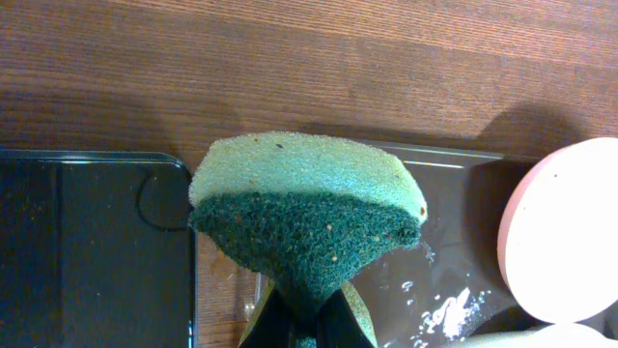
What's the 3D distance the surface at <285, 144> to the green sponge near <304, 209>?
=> 1.8 cm
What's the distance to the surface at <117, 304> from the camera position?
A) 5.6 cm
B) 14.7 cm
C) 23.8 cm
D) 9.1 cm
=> C
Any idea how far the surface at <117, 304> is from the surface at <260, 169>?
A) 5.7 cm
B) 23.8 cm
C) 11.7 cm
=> B
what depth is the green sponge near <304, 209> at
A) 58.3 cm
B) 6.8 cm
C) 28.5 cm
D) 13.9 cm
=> B
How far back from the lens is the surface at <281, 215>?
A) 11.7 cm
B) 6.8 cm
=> B
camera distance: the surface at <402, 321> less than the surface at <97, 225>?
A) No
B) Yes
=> A
